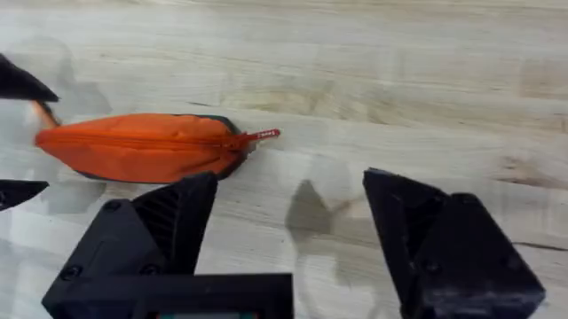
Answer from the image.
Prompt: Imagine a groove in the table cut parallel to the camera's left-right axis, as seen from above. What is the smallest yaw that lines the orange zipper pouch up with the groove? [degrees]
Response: 7 degrees

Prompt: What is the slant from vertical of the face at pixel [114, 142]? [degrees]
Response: 74 degrees

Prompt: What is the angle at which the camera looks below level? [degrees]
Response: 74 degrees

